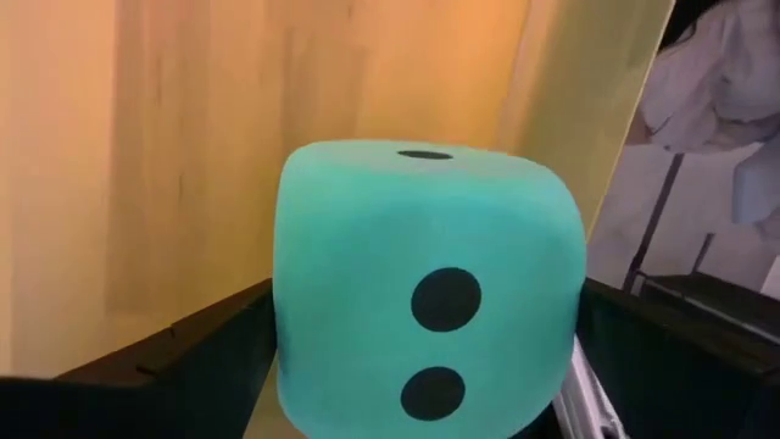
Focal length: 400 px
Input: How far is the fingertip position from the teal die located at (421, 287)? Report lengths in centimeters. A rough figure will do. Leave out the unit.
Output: 2
